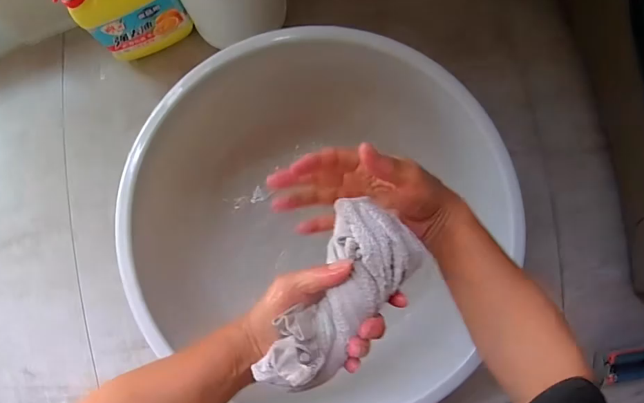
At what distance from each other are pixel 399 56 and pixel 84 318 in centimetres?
60.6

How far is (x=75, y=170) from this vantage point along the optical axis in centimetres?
62.3

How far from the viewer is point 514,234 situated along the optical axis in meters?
0.434

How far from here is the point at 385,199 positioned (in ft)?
1.178

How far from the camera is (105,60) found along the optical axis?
0.657 meters

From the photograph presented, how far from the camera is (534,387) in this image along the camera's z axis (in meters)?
0.288

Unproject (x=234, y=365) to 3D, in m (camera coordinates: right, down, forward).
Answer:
(-0.069, 0.130, 0.317)

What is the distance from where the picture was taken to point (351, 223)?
0.315m

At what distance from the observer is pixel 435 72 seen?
44.8 centimetres

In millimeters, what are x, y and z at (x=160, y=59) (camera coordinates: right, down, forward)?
(-265, -251, 660)

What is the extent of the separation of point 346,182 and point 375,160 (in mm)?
64

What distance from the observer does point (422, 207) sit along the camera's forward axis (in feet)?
1.110

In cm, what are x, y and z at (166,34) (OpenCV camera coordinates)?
(-23.3, -27.1, 60.2)

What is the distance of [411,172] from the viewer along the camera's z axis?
0.319 m
